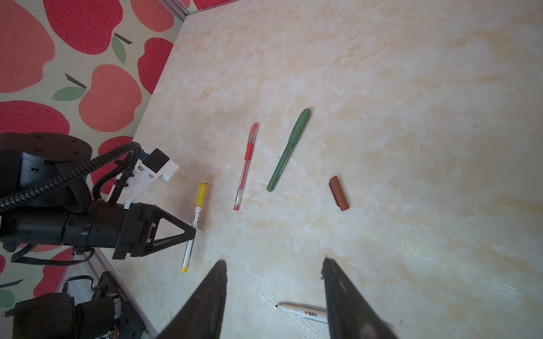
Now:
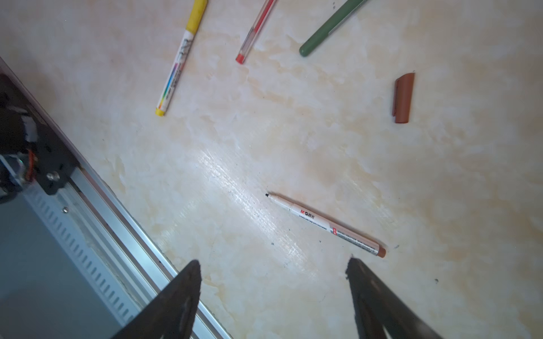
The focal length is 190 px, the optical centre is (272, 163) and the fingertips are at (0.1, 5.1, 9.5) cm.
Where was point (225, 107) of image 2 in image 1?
[234, 242]
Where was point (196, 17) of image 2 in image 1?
[203, 196]
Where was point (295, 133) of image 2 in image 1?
[282, 244]
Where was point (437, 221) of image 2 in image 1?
[419, 282]
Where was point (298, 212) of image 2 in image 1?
[303, 314]
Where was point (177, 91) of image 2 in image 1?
[204, 243]
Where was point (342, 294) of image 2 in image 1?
out of view
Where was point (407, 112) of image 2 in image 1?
[345, 201]
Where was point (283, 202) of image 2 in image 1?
[290, 309]
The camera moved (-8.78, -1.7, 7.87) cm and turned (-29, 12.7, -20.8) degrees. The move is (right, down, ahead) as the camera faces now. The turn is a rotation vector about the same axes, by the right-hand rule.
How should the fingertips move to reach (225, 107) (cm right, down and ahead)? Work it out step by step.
In image 1: (234, 242)
Lens distortion: small
With the camera's turn undone = (234, 242) rotated by (29, -12.7, 20.8) degrees = (182, 119)
Parallax in x = 182 - 225 = -43 px
Pixels from centre = 182 - 272 = -90 px
Depth = (focal length × move right - pixels from centre × move ahead) / parallax = (190 × (-8.78) - (-90) × 7.87) / (-43) = (-1668.2 - (-708.3)) / (-43) = -959.9 / (-43) = 22.3 cm
Right of the camera ≈ -5.6 cm
Down from the camera ≈ -6.2 cm
Offset = (right, down, depth) - fingertips = (-5.6, -6.2, 22.3) - (0.1, 5.1, 9.5) = (-5.7, -11.3, 12.8) cm
Between the fingers? no
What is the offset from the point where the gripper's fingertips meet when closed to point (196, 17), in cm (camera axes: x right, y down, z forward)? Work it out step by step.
In image 1: (203, 196)
Lens distortion: small, but non-square pixels can throw off triangulation
Depth by eye ≈ 21.9 cm
Right of the camera ≈ -8.8 cm
Down from the camera ≈ -15.7 cm
Offset = (right, down, depth) - fingertips = (-8.8, -15.7, 21.9) - (0.1, 5.1, 9.5) = (-8.9, -20.8, 12.4) cm
Between the fingers? no
